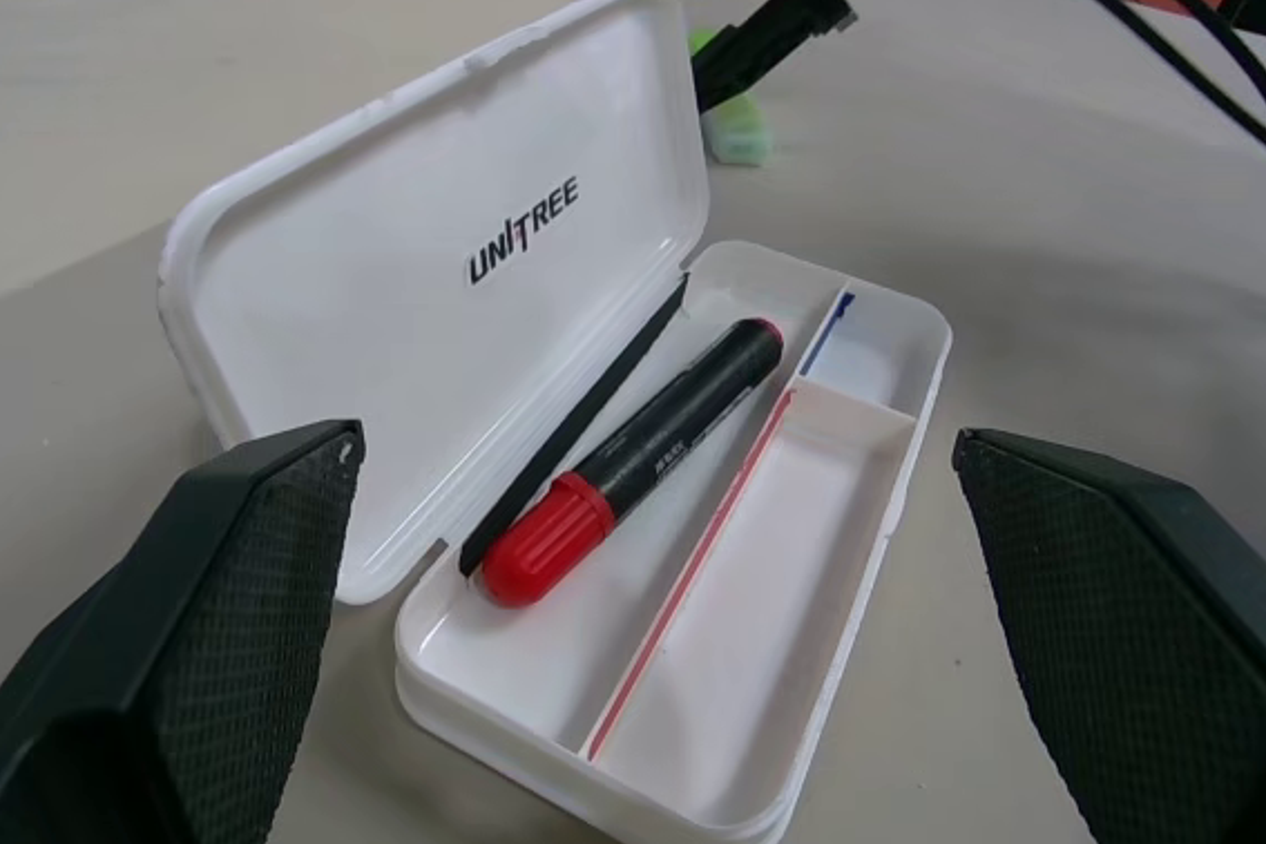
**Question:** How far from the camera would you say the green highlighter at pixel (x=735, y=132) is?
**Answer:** 32.8cm

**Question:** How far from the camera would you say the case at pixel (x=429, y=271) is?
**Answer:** 15.6cm

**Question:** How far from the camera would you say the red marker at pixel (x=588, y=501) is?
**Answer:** 17.2cm

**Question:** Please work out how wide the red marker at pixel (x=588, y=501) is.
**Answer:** 1.4cm

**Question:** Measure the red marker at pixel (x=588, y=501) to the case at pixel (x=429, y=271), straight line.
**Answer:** 5.4cm

